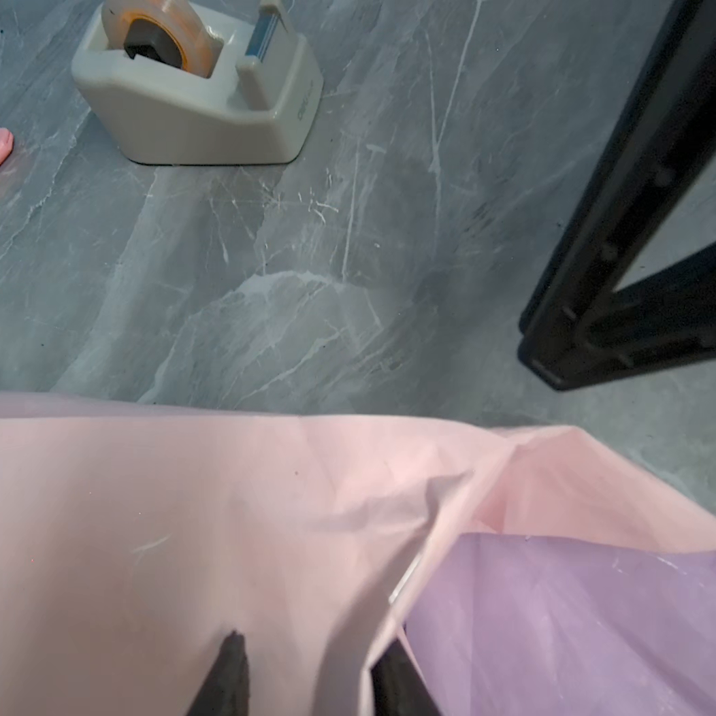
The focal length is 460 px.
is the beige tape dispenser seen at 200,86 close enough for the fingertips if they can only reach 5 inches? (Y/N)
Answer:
N.
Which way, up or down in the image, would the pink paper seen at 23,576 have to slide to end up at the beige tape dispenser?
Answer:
Up.
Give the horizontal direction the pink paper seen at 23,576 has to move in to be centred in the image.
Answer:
Right.
